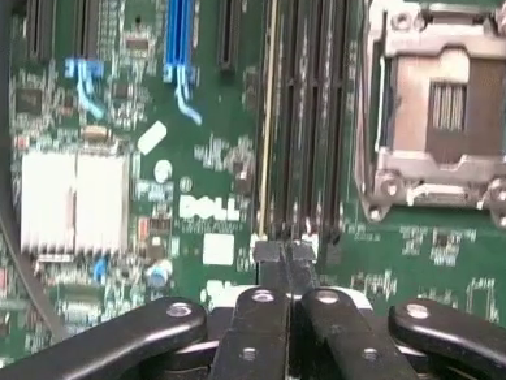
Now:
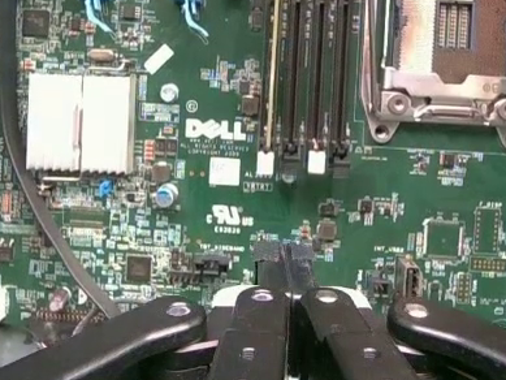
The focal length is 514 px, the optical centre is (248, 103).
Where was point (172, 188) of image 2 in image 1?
[166, 265]
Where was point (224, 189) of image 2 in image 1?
[218, 267]
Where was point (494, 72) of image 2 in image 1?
[488, 153]
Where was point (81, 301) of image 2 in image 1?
hidden
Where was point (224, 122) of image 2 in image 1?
[218, 199]
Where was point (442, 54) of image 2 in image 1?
[436, 134]
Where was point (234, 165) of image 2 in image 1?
[228, 242]
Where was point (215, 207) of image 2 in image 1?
[209, 285]
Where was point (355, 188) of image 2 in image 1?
[348, 265]
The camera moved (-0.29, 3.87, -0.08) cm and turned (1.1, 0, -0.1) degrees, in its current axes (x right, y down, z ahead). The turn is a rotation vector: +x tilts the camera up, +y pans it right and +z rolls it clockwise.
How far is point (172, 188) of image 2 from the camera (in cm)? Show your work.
In image 1: (166, 265)
Lens distortion: small
Corrected for the turn = (166, 265) rotated by (-1.1, 0, 0.1) degrees = (165, 276)
Parallax in y = 276 − 188 = 88 px
Pixels from centre = 276 − 103 = 173 px
Depth = (focal length × move down − pixels from centre × move ahead) ÷ parallax = (514 × 3.87 − 173 × (-0.08)) ÷ 88 = (1989.18 − (-13.84)) ÷ 88 = 2003.02 ÷ 88 = 22.8 cm
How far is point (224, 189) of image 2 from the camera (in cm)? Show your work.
In image 1: (218, 267)
Lens distortion: small
Corrected for the turn = (218, 267) rotated by (-1.1, 0, 0.1) degrees = (218, 278)
Parallax in y = 278 − 189 = 89 px
Pixels from centre = 278 − 103 = 175 px
Depth = (focal length × move down − pixels from centre × move ahead) ÷ parallax = (514 × 3.87 − 175 × (-0.08)) ÷ 89 = (1989.18 − (-14)) ÷ 89 = 2003.18 ÷ 89 = 22.5 cm
